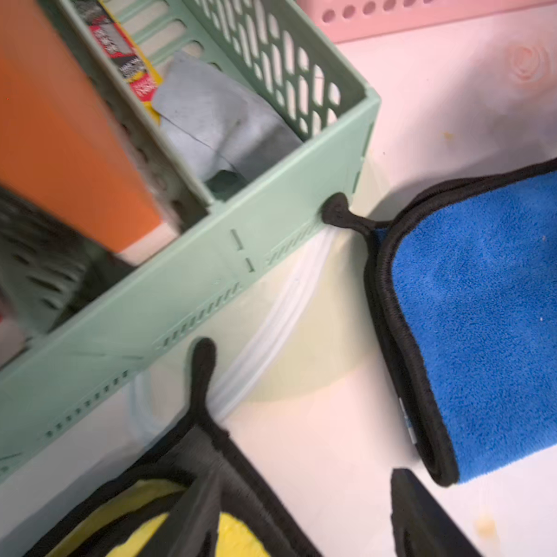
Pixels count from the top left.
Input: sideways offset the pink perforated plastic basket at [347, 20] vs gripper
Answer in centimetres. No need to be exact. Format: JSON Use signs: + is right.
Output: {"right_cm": 3}
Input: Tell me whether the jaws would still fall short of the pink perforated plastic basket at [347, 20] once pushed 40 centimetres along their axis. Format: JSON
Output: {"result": false}
